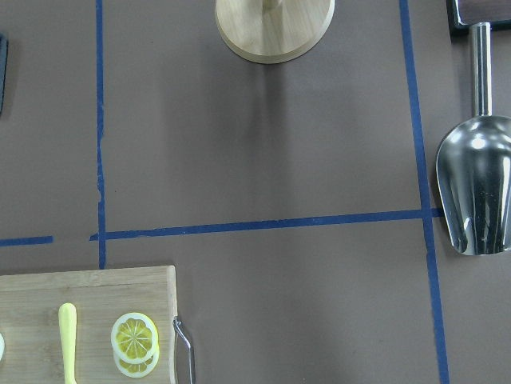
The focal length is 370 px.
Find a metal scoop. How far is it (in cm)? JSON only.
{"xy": [474, 152], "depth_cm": 38.1}
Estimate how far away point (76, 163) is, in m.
0.500
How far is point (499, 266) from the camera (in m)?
0.401
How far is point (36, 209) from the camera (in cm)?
50.5
